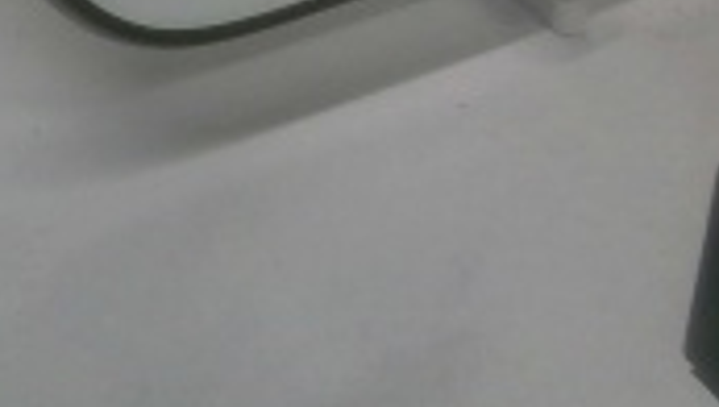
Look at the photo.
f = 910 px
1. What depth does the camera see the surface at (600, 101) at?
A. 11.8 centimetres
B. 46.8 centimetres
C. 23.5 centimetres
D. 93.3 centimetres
C
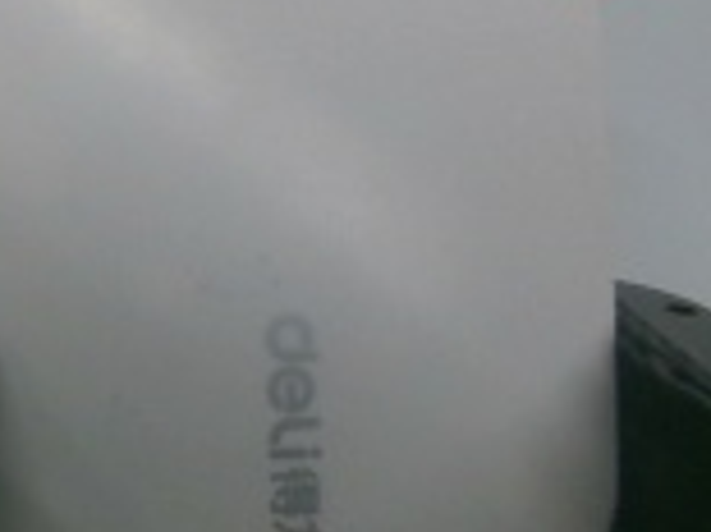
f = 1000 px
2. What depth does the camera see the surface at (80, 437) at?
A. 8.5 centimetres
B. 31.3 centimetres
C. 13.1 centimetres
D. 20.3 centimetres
A
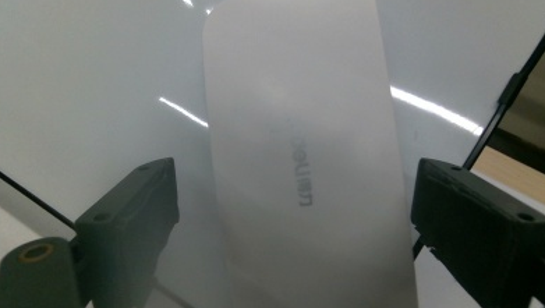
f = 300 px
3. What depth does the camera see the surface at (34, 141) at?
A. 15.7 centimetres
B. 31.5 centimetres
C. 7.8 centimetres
A
